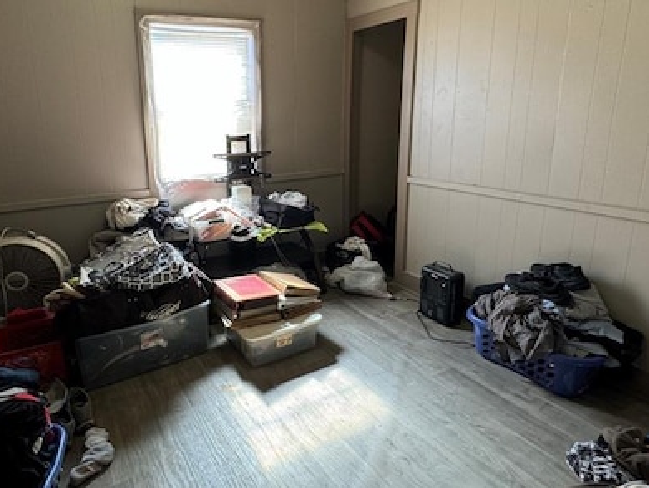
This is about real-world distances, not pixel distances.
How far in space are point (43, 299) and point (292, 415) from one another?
1.53m

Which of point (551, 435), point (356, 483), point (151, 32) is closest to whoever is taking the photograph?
point (356, 483)

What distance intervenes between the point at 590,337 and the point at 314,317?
136cm

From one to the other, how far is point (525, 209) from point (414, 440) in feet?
4.85

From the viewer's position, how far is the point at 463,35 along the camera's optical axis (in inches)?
106

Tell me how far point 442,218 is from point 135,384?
2.26 m

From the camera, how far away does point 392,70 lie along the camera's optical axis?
3.87m

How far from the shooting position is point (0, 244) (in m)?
2.13

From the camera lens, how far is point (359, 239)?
11.9ft

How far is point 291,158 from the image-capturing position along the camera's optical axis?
139 inches

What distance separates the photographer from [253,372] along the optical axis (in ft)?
7.61

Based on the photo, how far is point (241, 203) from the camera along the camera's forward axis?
10.3 feet

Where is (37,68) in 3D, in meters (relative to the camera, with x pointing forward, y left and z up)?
(2.29, 1.76, 1.07)

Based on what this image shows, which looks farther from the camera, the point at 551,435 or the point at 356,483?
the point at 551,435

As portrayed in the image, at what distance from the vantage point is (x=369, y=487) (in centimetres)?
169

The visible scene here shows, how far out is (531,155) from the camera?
2518 mm

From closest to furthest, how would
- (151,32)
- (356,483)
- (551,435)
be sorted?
(356,483) < (551,435) < (151,32)

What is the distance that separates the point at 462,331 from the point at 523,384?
22.5 inches

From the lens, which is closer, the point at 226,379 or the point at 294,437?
the point at 294,437

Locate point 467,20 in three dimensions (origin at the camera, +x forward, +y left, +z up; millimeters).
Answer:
(2644, -867, 1404)

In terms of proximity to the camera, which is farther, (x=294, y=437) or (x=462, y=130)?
(x=462, y=130)

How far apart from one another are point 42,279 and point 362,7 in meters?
3.05

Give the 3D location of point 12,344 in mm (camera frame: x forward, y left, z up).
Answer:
(2026, 1624, -516)
